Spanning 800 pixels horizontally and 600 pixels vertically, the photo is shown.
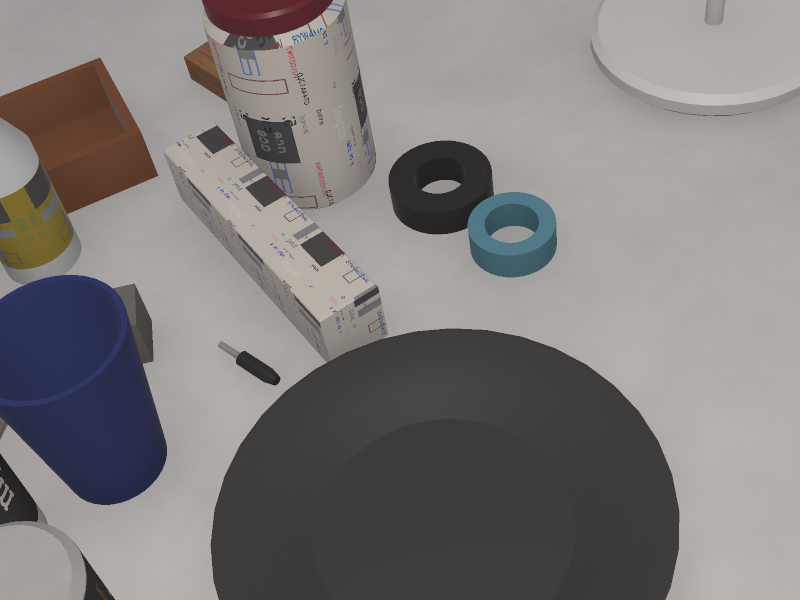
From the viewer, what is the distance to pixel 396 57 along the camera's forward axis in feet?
2.645

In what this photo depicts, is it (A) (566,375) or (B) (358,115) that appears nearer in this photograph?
(A) (566,375)

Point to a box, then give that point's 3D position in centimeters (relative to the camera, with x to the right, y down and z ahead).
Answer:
[277, 244], at (-7.0, -3.1, 63.7)

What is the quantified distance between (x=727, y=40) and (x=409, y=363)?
326mm

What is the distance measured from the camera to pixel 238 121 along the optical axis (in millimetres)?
673

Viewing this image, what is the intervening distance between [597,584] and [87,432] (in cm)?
24.8

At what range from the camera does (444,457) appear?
577 mm

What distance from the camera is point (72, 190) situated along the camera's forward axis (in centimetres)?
73.2

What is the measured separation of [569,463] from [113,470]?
229 millimetres

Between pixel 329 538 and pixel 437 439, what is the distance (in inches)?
3.02

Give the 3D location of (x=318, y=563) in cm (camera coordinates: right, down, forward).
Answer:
(-4.0, 12.8, 54.7)

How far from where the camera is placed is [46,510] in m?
0.592

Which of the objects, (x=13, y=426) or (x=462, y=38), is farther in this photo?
(x=462, y=38)

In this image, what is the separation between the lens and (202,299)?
67.6 cm

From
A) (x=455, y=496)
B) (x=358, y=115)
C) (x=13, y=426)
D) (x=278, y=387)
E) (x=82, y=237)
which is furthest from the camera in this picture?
(x=82, y=237)

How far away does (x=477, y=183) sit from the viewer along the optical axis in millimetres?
684

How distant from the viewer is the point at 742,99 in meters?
0.708

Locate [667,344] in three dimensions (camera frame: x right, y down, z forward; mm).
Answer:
(146, 24, 610)
